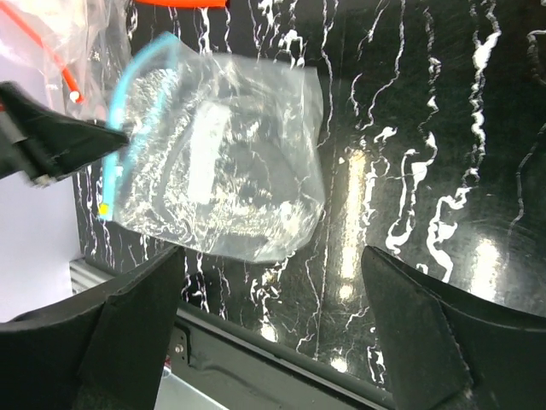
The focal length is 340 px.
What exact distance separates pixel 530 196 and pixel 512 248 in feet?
0.152

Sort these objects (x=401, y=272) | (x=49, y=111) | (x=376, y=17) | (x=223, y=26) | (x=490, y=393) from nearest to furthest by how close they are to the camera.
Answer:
(x=490, y=393) → (x=401, y=272) → (x=376, y=17) → (x=49, y=111) → (x=223, y=26)

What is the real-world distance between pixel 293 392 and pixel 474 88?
423 millimetres

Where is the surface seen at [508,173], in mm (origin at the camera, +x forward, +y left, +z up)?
(279, -195, 29)

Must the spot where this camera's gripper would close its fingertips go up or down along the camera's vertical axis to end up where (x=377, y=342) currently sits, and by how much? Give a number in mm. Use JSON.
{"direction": "down", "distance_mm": 132}

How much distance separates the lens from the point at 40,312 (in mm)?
79

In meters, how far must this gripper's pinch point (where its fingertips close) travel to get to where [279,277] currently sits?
0.296

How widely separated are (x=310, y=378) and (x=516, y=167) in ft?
1.132

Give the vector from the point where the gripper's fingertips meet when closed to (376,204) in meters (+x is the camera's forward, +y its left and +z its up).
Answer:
(0.197, -0.106, 0.024)

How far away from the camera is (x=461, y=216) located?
0.304 metres

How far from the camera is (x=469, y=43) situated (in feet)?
0.910

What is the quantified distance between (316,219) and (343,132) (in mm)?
102

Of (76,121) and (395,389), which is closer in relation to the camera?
(395,389)

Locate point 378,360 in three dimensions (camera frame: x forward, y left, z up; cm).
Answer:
(37.9, -11.6, -17.3)

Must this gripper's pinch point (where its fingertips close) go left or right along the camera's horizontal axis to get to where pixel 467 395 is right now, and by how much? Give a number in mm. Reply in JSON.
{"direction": "right", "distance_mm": 42}

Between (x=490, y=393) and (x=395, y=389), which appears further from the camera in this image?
(x=395, y=389)

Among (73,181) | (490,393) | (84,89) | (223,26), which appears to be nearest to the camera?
(490,393)

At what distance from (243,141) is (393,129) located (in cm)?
16.9

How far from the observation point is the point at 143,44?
50.0cm

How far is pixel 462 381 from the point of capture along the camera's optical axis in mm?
69

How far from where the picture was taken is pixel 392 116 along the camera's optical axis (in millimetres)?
322

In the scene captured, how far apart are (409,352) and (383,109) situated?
0.906ft

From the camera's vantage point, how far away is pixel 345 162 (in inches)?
14.06

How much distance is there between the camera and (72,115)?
0.603 metres

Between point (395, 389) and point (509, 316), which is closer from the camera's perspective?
point (509, 316)

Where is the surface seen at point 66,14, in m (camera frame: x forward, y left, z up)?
(0.519, 0.329, 0.305)

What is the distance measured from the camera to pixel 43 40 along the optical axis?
613 mm
